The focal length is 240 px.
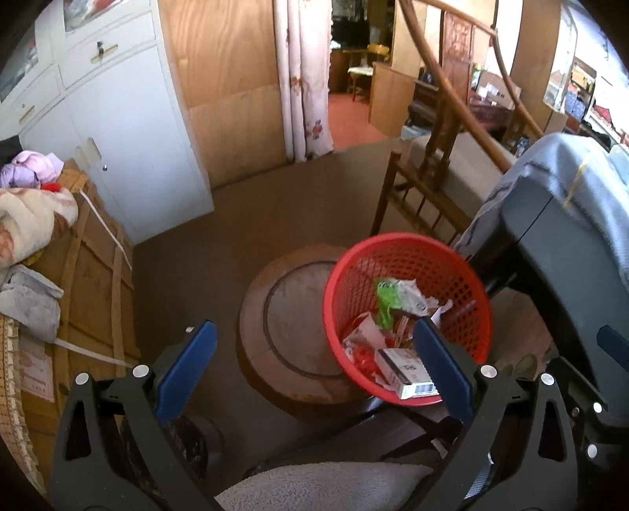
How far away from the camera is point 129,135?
63.7 cm

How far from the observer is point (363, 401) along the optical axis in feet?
1.13

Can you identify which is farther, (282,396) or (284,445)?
(284,445)

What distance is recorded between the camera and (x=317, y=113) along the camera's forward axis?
1.31m

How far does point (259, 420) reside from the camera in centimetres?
59.3

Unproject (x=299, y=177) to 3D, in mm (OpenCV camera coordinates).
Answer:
(-84, -417, 1305)

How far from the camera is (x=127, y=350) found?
60.4cm

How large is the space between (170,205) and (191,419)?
88.9 centimetres

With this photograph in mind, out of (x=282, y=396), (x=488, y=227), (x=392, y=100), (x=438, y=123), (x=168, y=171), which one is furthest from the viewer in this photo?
(x=392, y=100)

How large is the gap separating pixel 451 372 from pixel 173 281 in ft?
3.35

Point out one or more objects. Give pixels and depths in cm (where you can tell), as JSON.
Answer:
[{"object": "white carton", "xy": [409, 374], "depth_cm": 20.5}, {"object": "white cabinet", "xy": [130, 130], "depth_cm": 62.4}, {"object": "green wrapper", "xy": [387, 299], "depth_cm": 28.8}, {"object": "red mesh trash basket", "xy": [409, 252]}, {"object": "blue cloth", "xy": [566, 189]}]

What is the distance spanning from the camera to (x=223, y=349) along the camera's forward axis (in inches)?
28.53

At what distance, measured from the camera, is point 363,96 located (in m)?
2.55

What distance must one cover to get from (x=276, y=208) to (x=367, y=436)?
3.332 feet

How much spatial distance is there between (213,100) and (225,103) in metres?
0.08

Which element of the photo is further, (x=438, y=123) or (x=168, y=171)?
(x=168, y=171)

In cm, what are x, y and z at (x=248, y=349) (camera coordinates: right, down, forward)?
(-11.8, 17.5, 39.4)

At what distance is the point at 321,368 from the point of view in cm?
37.1
